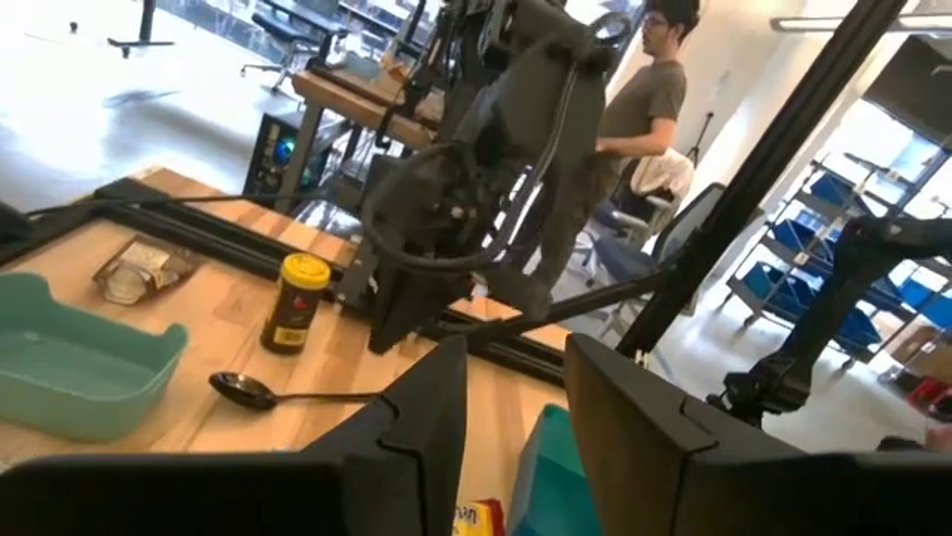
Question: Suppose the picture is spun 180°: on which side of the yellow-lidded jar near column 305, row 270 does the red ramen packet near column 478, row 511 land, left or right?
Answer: Left

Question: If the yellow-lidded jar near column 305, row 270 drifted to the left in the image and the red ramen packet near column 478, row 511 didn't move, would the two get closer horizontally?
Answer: No

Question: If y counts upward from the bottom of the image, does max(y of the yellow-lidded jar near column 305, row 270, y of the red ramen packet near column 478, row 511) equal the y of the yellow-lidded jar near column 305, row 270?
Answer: Yes

